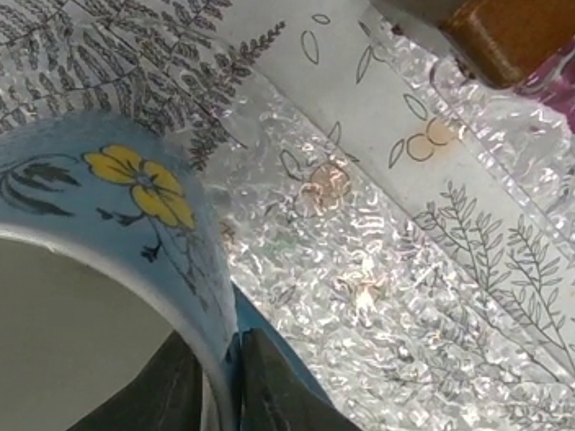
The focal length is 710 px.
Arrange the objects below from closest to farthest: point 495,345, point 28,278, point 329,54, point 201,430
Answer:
point 201,430
point 28,278
point 329,54
point 495,345

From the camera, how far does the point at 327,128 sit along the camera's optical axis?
0.217 m

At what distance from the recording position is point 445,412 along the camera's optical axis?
0.264m

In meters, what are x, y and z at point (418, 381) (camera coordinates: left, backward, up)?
(-0.047, -0.258, -0.060)

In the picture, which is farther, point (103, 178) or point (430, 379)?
point (430, 379)

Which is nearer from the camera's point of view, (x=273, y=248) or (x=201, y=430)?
(x=201, y=430)

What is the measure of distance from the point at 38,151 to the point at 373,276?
13.3cm

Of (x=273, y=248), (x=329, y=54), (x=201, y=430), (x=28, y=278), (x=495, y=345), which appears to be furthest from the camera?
(x=495, y=345)

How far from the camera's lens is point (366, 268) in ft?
0.776

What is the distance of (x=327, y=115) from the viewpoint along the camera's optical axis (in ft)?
0.705

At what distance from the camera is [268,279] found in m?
0.234

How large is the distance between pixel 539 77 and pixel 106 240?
0.094 meters

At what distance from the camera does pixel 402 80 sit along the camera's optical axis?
0.214 meters

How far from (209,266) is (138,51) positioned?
8.7 cm

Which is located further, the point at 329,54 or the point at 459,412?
the point at 459,412

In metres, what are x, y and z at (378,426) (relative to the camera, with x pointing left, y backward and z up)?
(-0.033, -0.264, -0.079)

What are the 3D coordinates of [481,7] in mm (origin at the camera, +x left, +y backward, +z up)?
(-34, -130, 36)

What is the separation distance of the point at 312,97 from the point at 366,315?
0.079m

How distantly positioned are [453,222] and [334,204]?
4.0cm

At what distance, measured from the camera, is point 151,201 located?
0.136 metres

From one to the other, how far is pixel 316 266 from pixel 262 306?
0.89 inches

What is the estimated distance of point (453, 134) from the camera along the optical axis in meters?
0.222

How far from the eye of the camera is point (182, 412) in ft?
0.314
